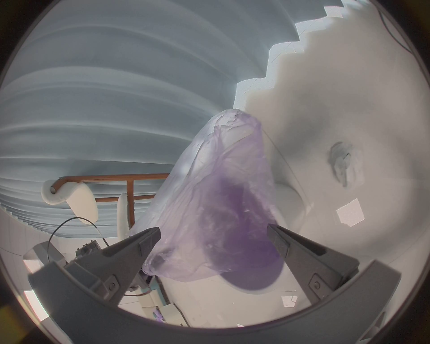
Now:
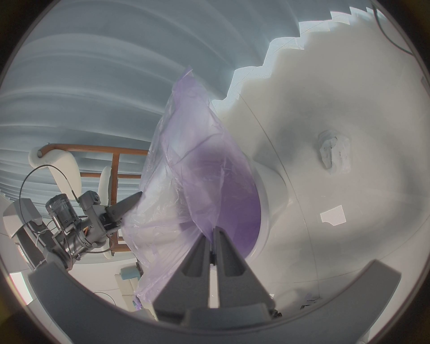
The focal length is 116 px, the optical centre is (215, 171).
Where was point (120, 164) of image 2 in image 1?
[134, 189]
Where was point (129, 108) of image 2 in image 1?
[136, 133]
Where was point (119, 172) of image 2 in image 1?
[133, 195]
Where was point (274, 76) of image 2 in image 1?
[278, 87]
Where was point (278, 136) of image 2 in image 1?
[290, 151]
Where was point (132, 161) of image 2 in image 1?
[145, 183]
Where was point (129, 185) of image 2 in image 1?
[143, 204]
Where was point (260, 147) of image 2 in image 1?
[272, 163]
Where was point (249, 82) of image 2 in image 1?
[253, 94]
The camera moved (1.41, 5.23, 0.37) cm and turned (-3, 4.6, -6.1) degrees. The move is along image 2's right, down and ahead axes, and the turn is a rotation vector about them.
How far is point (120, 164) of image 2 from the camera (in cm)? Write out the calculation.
In image 1: (134, 189)
Lens distortion: too large to triangulate
Depth by eye ≈ 60.0 cm
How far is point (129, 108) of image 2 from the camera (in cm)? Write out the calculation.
In image 1: (136, 133)
Lens distortion: too large to triangulate
Depth by eye ≈ 41.0 cm
